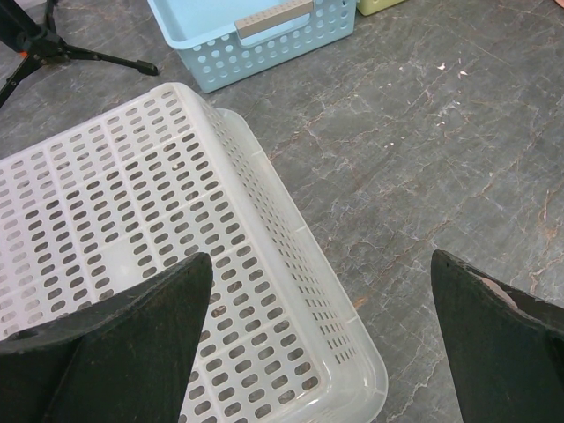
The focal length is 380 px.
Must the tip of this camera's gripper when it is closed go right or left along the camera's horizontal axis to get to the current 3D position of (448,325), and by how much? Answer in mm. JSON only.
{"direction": "right", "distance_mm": 41}

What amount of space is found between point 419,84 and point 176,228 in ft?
1.002

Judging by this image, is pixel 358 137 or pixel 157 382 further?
pixel 358 137

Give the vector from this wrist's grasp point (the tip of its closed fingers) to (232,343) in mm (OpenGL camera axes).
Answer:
(-45, -63, -92)

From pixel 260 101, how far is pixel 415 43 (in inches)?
7.67

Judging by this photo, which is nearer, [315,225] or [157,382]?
[157,382]

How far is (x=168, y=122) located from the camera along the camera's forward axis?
311mm

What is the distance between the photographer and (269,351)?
0.783 ft

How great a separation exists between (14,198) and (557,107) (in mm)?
507

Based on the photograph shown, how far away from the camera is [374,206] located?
36.7cm

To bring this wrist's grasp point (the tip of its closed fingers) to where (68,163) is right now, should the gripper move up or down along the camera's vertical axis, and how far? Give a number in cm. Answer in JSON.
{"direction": "up", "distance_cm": 5.5}

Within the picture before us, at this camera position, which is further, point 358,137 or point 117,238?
point 358,137

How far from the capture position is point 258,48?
40.6cm

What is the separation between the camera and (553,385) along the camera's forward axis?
0.064m

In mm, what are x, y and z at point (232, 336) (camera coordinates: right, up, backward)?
(-31, -79, -245)

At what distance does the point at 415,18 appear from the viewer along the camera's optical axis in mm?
446

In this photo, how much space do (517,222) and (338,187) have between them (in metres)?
0.175

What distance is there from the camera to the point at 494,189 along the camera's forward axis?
1.163ft

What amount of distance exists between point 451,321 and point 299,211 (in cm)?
26.4

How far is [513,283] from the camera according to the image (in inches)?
12.61

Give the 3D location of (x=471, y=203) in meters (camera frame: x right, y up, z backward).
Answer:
(0.185, 0.008, -0.353)

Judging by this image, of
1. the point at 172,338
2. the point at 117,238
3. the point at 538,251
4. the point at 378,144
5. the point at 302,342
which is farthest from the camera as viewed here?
the point at 378,144

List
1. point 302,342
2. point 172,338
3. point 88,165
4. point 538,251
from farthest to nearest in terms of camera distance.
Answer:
point 538,251 > point 88,165 > point 302,342 > point 172,338

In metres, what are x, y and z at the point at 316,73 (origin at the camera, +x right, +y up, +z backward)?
(0.041, 0.159, -0.436)

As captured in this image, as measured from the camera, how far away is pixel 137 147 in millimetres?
305

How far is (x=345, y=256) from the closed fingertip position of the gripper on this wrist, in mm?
212

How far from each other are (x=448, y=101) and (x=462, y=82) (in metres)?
0.032
